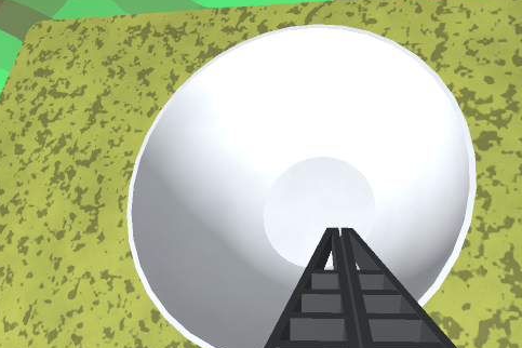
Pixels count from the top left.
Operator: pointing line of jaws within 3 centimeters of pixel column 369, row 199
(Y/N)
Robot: N
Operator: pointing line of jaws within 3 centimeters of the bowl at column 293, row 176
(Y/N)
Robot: N
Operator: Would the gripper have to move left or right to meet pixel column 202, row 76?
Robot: Left, that's it.
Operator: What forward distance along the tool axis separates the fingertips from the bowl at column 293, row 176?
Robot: Approx. 19.5 centimeters.
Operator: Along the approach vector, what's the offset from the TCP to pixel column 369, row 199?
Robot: About 17.1 centimeters, forward only.
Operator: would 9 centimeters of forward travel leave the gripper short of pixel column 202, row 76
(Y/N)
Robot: Y
